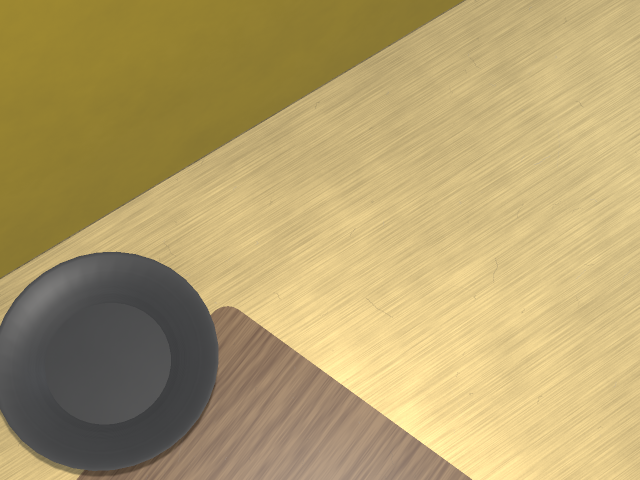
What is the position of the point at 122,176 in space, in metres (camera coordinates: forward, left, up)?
(1.387, 0.218, 0.070)

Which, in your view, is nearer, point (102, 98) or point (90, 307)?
point (90, 307)

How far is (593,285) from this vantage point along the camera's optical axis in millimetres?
924

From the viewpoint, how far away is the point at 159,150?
1389 mm

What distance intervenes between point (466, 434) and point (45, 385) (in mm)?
299

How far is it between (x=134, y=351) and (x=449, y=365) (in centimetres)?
22.6

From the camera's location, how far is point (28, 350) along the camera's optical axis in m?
0.891

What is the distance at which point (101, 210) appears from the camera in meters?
1.427

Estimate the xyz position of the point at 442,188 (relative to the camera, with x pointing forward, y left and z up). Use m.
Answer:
(0.950, -0.093, 0.039)

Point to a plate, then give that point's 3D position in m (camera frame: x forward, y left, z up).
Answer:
(106, 361), at (0.895, 0.152, -0.087)

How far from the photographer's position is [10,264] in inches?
55.16

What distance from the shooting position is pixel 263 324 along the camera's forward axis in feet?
2.986

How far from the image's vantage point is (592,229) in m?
0.939

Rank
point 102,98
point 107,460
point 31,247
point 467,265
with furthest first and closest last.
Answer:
point 31,247 → point 102,98 → point 467,265 → point 107,460

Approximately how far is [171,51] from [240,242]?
0.357 metres

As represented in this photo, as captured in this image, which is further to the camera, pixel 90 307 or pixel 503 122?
pixel 503 122

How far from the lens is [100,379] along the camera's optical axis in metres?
0.890

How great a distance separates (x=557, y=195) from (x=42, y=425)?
0.414 metres
